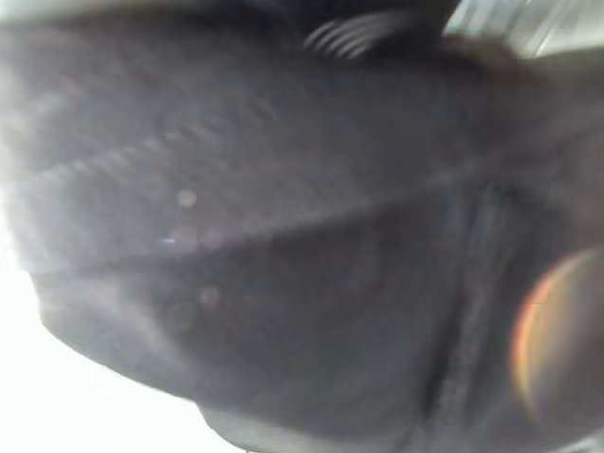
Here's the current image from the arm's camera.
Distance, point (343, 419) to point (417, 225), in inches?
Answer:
about 2.4 inches
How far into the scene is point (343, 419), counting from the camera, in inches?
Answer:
about 3.3 inches
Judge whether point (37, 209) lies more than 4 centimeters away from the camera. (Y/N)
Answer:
Y
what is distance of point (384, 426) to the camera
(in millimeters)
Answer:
about 88 millimeters
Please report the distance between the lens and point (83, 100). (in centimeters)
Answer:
about 8.0 centimeters
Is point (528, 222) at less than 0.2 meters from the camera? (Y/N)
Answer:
Y
